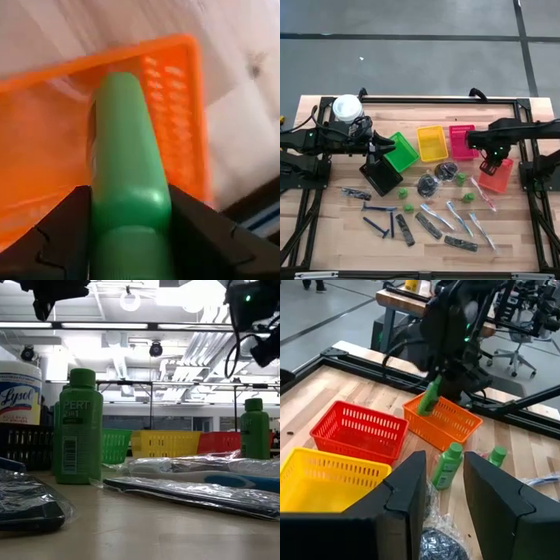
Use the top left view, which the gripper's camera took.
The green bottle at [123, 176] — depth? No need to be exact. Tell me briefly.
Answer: Depth: 0.09 m.
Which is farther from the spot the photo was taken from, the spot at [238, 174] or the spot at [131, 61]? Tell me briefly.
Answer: My answer is the spot at [238, 174].
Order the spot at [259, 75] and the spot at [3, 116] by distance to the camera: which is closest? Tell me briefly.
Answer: The closer one is the spot at [3, 116].
